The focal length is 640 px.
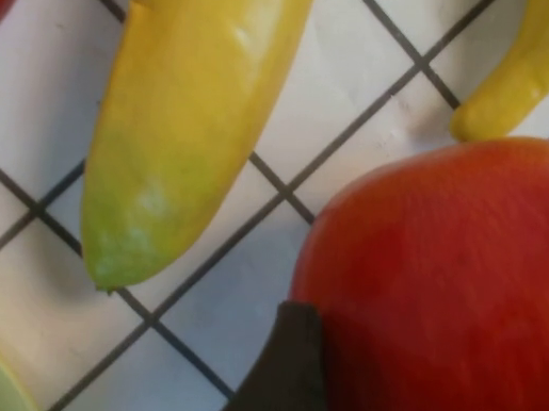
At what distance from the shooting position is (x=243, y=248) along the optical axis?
0.557 ft

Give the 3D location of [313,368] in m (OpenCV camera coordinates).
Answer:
(0.006, 0.024, 0.092)

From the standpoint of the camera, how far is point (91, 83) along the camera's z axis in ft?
0.52

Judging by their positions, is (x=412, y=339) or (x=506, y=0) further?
(x=506, y=0)

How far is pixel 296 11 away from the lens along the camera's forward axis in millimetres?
135

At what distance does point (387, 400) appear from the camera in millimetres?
95

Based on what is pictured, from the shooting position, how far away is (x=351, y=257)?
10.5 centimetres

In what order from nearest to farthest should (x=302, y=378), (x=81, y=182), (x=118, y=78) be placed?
1. (x=302, y=378)
2. (x=118, y=78)
3. (x=81, y=182)

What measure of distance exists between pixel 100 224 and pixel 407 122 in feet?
0.27

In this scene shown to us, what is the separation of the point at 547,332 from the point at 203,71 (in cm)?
7.9

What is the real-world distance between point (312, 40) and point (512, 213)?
0.273 ft

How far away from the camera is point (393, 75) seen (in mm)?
165

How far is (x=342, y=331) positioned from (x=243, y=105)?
0.06 metres

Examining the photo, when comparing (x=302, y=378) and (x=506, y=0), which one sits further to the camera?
(x=506, y=0)

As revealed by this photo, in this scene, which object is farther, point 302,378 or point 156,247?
point 156,247

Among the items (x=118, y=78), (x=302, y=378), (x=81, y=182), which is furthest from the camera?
(x=81, y=182)

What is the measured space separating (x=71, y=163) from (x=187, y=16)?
0.180 feet

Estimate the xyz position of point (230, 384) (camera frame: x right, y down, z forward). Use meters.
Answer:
(-0.012, 0.049, 0.176)

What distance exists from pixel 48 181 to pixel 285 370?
0.10m

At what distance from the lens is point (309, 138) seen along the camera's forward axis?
16.7 centimetres

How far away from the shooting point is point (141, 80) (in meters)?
0.13

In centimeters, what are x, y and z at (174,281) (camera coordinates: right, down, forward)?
(-2.7, 2.0, 17.1)

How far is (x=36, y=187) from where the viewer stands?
0.16m
